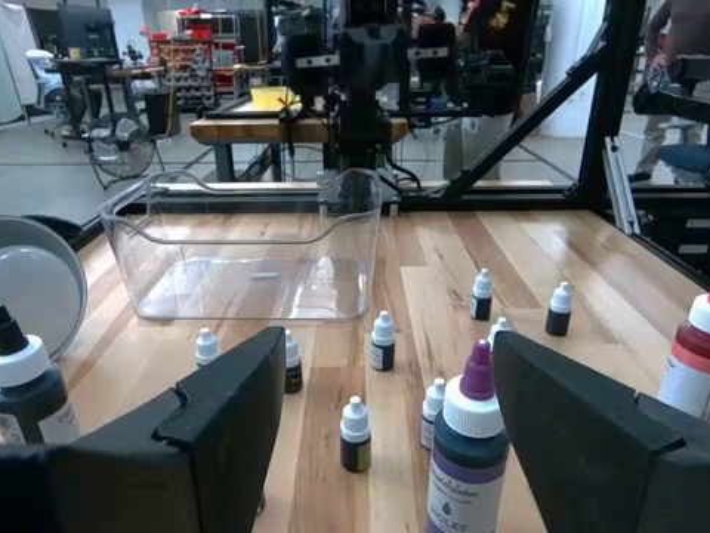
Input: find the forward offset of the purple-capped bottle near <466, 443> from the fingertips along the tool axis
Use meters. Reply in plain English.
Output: The remaining forward travel before the fingers are even with the purple-capped bottle near <466, 443> is 0.052 meters.
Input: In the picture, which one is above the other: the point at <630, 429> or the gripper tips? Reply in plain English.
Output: In the picture, the gripper tips are above the point at <630, 429>.
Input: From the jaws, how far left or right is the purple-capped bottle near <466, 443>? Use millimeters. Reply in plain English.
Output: The horizontal offset in the image from the tool tip to the purple-capped bottle near <466, 443> is 32 millimeters right.
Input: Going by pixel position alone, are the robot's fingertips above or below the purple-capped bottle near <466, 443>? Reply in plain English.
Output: In the photo, the robot's fingertips are above the purple-capped bottle near <466, 443>.
